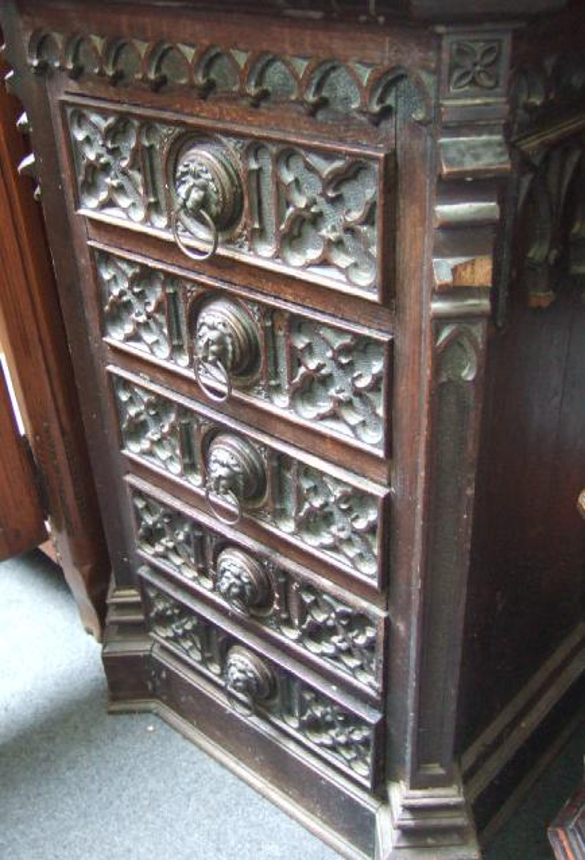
<question>Whats the length of the brass drawer pull at x=204, y=196</question>
<answer>0.1 m</answer>
<question>Tell me the distance from the viewpoint to the carved pierced frieze at x=231, y=76.
(1) 0.6 m
(2) 1.9 m
(3) 1.2 m
(4) 0.8 m</question>
<answer>(3)</answer>
<question>Does the brass drawer pull at x=204, y=196 surpass 0.03 m in width?
(1) Yes
(2) No</question>
<answer>(1)</answer>
<question>How far does the carved pierced frieze at x=231, y=76 sit from the carved drawer panel at x=237, y=196?</question>
<answer>0.1 m</answer>
